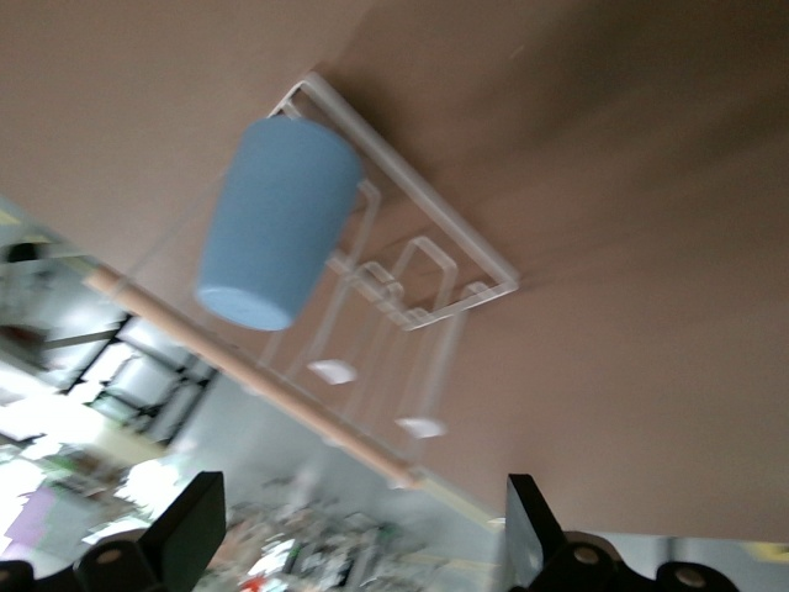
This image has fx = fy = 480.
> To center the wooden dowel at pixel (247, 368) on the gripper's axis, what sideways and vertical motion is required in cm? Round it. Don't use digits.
left eight centimetres; up one centimetre
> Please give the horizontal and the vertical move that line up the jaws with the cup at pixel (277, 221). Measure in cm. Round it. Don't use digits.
left five centimetres; up ten centimetres
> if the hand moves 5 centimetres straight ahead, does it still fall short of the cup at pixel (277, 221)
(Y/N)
Y
